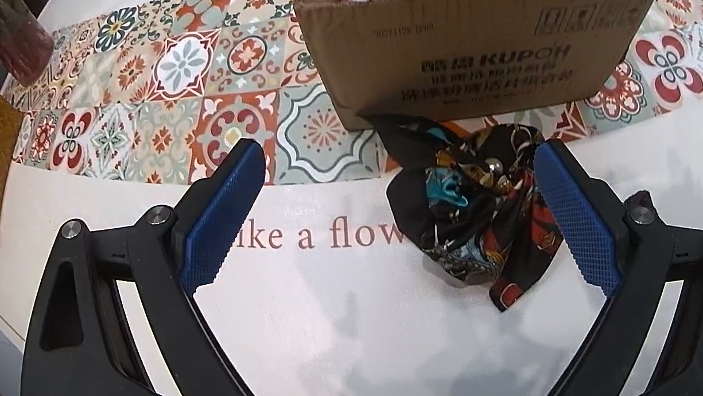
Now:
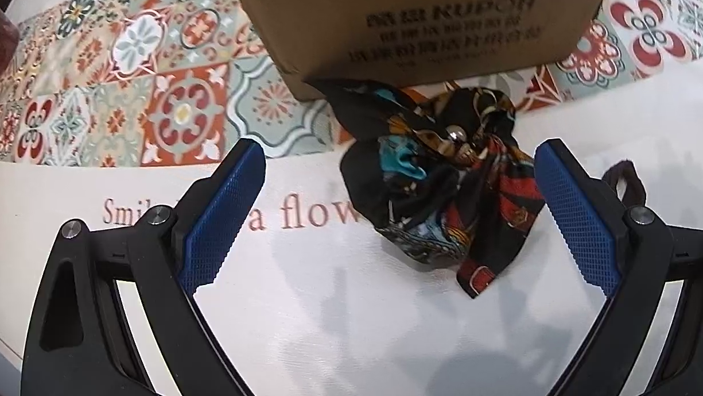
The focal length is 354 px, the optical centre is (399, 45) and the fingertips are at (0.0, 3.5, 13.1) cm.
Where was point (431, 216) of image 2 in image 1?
[471, 239]
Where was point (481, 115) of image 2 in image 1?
[517, 149]
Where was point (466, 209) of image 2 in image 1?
[502, 233]
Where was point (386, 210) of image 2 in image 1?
[431, 233]
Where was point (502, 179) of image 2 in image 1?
[534, 207]
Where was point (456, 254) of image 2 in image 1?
[491, 273]
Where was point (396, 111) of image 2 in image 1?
[444, 146]
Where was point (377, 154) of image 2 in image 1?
[424, 183]
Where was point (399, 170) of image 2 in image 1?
[443, 198]
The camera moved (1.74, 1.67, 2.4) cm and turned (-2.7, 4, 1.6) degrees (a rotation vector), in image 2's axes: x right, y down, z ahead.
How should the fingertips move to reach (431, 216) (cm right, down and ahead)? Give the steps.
Match in image 1: (471, 239)
Lens distortion: too large to triangulate
Depth by eye: about 18.4 cm
Right of the camera: about 1.8 cm
Down from the camera: about 9.7 cm
Offset = (right, down, depth) - fingertips = (1.8, 9.7, 18.4) - (0.0, 3.5, 13.1) = (1.8, 6.2, 5.3) cm
Between the fingers? no
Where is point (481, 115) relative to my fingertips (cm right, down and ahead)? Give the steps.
Match in image 1: (517, 149)
Lens distortion: too large to triangulate
Depth by eye: about 23.1 cm
Right of the camera: about 5.5 cm
Down from the camera: about 4.7 cm
Offset = (right, down, depth) - fingertips = (5.5, 4.7, 23.1) - (0.0, 3.5, 13.1) = (5.5, 1.2, 10.0) cm
Between the fingers? no
